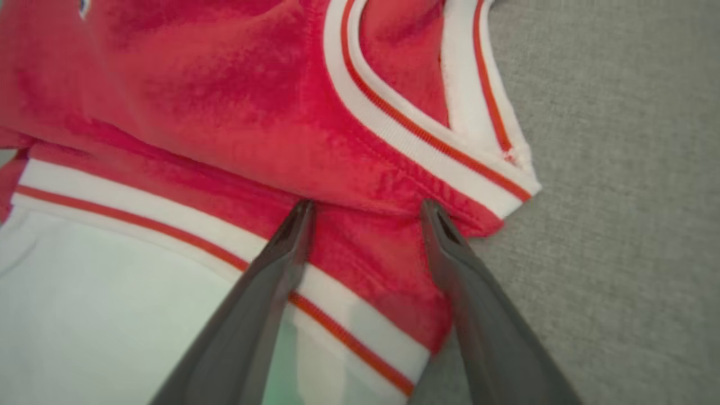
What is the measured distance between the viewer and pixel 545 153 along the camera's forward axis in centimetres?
7.8

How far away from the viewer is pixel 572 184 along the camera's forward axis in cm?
7.6

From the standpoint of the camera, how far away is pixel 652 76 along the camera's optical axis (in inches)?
3.25

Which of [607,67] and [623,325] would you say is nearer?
[623,325]

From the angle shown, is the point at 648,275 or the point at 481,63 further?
the point at 481,63

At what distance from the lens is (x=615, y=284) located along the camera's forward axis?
67mm

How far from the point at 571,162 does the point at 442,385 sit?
7.1cm

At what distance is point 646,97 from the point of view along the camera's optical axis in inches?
3.17

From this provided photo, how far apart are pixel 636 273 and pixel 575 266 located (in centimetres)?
1.5

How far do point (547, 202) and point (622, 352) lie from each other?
0.130 feet

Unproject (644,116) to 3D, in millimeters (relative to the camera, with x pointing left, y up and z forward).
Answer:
(-86, 24, 79)

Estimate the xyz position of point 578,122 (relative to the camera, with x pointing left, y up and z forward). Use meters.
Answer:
(-0.066, 0.022, 0.081)

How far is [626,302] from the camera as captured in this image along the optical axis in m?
0.07

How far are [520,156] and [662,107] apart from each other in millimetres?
49

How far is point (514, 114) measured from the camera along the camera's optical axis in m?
0.08

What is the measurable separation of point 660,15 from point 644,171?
2.57 inches

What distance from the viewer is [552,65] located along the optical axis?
88 mm

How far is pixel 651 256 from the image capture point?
0.07m

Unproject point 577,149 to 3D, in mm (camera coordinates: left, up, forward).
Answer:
(-63, 13, 78)

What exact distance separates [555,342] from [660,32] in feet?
0.36

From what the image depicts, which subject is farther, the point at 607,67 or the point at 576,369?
the point at 607,67
